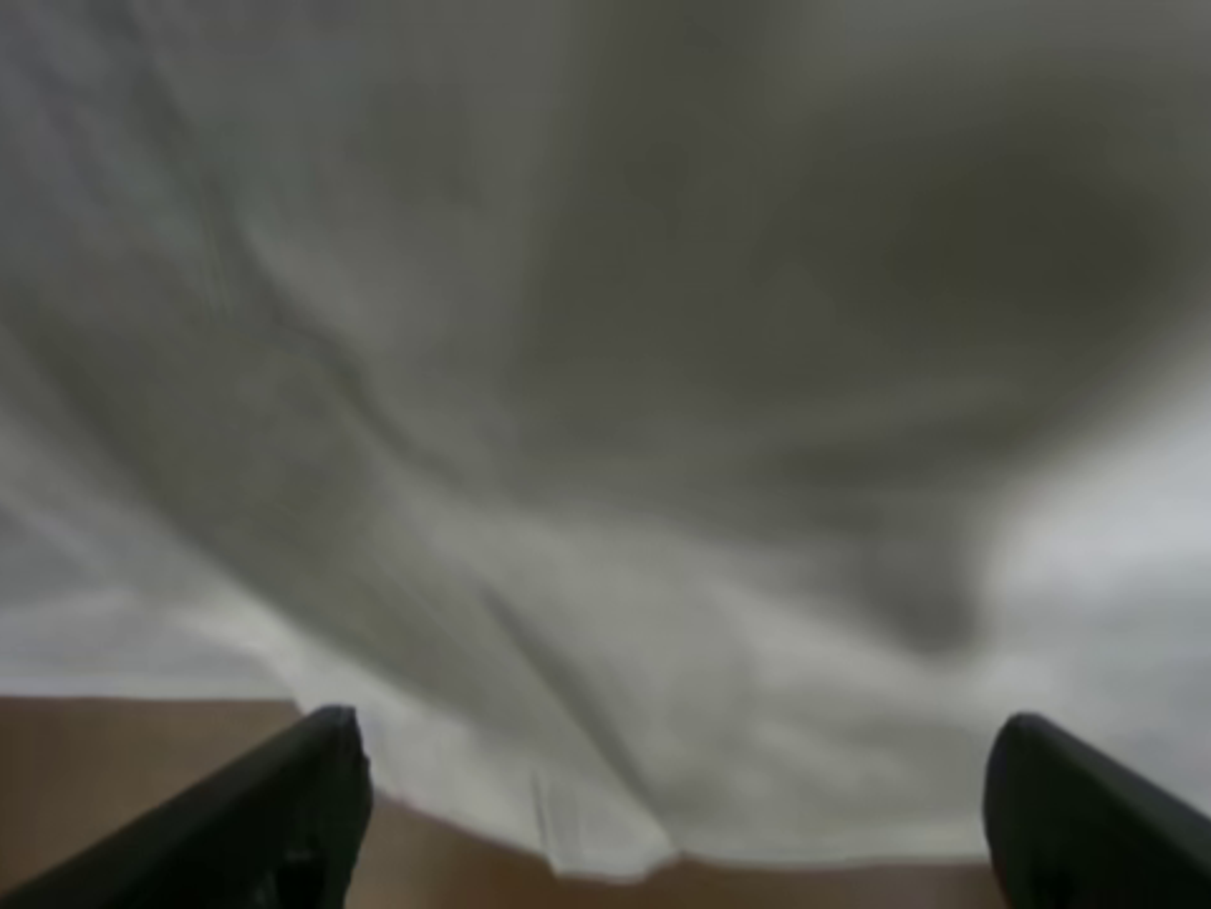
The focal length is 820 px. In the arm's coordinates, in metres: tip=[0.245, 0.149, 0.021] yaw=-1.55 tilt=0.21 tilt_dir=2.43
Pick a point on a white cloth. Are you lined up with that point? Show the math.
White cloth: pixel (748, 387)
Where the gripper would land: (709, 558)
Gap right in the picture ≈ 0.004 m
Gap up in the picture ≈ 0.029 m
Picture right, in the arm's axes = (cos(yaw), sin(yaw)) = (cos(-1.55), sin(-1.55)) = (0.021, -1.000)
Picture up, in the arm's axes = (-sin(yaw), cos(yaw)) = (1.000, 0.021)
Move = gap right × picture right + gap up × picture up = 0.004 × (0.021, -1.000) + 0.029 × (1.000, 0.021) = (0.029, -0.003) m
Target = tip + move = (0.245, 0.149) + (0.029, -0.003) = (0.274, 0.146) m
Length of the move = √(0.029² + (-0.003)²) = 0.029 m
Lined up (within 0.02 m)? 0.029 ≥ 0.02, so no
